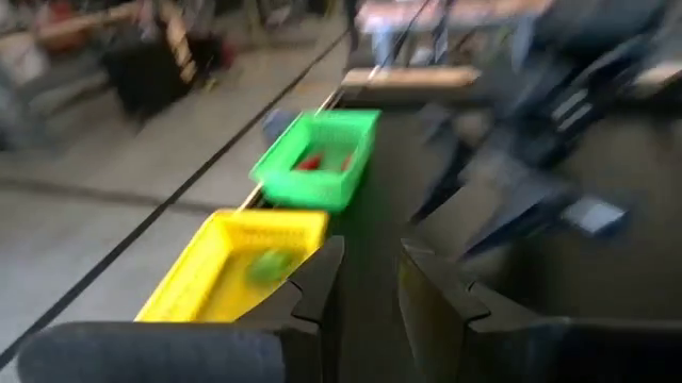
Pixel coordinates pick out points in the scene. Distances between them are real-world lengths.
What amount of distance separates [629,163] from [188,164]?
2419mm

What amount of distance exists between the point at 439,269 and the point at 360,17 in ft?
5.421

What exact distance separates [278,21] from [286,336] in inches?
227.23

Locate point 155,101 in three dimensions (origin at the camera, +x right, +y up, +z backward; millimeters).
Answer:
(-1773, 875, -3228)

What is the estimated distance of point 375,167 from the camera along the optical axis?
1.526 ft

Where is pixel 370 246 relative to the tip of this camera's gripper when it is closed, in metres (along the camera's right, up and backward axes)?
(0.017, -0.034, -0.240)

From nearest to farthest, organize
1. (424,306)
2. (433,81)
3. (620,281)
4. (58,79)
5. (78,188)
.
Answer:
(424,306) → (620,281) → (433,81) → (78,188) → (58,79)

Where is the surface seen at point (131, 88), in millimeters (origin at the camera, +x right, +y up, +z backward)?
(-1886, 941, -3047)

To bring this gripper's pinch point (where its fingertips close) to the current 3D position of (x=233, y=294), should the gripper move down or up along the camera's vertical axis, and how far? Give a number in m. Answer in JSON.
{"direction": "down", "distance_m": 0.072}

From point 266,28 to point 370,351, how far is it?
5.505 meters

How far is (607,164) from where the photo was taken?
0.410 meters

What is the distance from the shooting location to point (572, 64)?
0.255 metres

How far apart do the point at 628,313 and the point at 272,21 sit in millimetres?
5639

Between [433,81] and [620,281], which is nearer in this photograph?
[620,281]

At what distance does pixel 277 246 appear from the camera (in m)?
0.325

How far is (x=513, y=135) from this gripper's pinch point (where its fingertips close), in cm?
21.3

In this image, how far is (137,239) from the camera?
1.756 metres

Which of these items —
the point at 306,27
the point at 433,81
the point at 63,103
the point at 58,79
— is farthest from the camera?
the point at 306,27

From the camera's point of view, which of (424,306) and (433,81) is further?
(433,81)

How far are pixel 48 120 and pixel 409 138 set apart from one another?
157.24 inches

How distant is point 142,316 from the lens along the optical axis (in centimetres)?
24.9

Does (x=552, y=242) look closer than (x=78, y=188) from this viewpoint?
Yes

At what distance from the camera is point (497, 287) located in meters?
0.293

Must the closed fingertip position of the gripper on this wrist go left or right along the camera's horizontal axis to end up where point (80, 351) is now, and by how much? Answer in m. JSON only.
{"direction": "left", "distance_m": 0.037}

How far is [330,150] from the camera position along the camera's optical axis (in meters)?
0.501

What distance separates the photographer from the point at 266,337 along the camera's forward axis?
0.112 feet

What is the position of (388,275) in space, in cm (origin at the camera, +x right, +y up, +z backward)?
(4.1, -7.4, -31.7)
